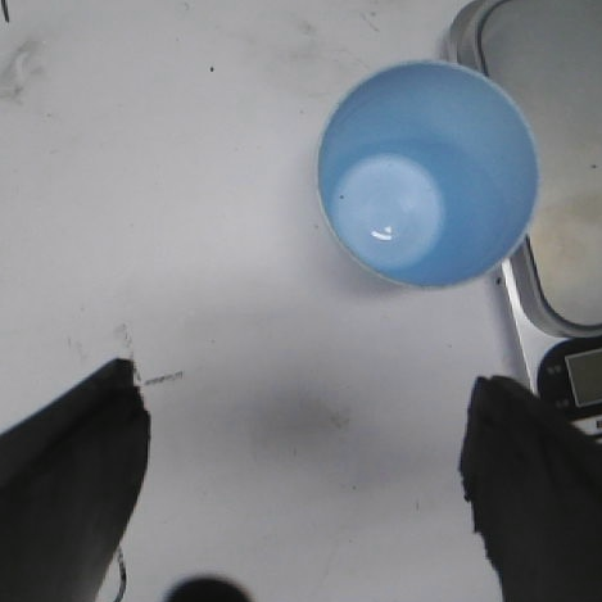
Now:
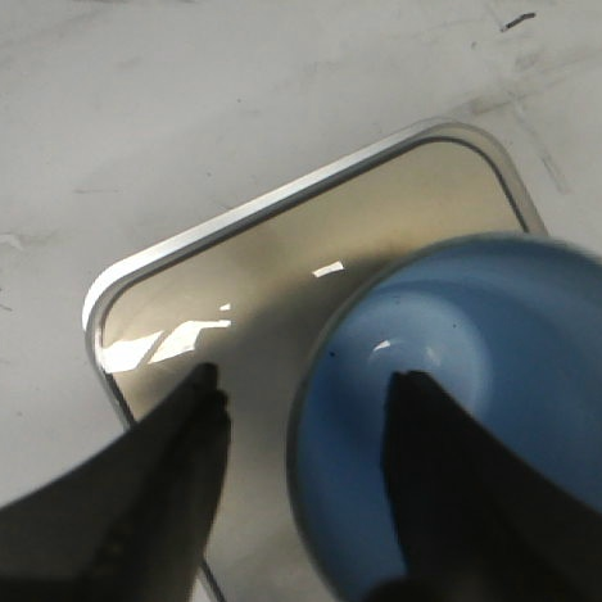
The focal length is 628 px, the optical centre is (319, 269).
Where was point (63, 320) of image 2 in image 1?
[415, 49]
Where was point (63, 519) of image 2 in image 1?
on the gripper
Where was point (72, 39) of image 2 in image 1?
out of view
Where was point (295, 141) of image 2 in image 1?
out of view
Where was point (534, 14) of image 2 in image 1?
out of view
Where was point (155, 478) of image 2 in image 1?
on the gripper
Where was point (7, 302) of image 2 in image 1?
[380, 26]
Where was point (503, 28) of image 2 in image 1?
out of view
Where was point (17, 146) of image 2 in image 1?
out of view
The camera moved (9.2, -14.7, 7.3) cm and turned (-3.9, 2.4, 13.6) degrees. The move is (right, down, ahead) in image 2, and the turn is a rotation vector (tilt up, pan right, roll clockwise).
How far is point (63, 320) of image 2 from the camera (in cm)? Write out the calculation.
Match in image 1: (415, 49)
Lens distortion: small
Corrected for the turn = (415, 49) rotated by (3.9, -2.4, -13.6) degrees = (330, -13)
Parallax in y = -13 - 320 = -333 px
Pixels from centre = -13 - 269 = -282 px
Depth = (focal length · move down - pixels from centre · move ahead) / parallax = (628 · (-14.7) - (-282) · 7.3) / (-333) = (-9231.6 - (-2058.6)) / (-333) = -7173 / (-333) = 21.5 cm
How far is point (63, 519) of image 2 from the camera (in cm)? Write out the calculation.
Match in image 1: it moves with the camera, so can't triangulate
Depth by eye ≈ 7.0 cm
